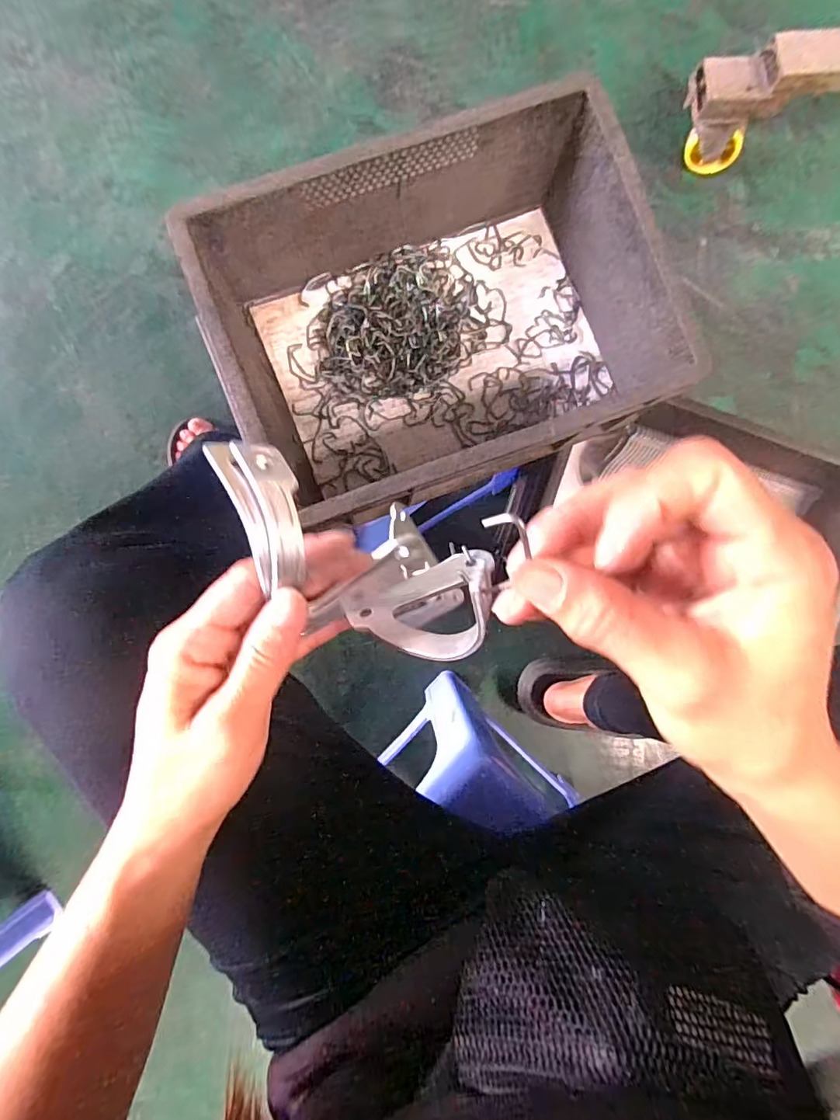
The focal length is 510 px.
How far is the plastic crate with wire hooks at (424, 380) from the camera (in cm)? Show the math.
Edge pixels: (221, 381), (657, 230)
Physical span ~ 38.3 cm
Span in the image = sqrt((657 - 221)**2 + (381 - 230)**2) = 461 px
Distance = focal length * physical span / span in the image = 510 * 38.3 / 461 = 42.4 cm
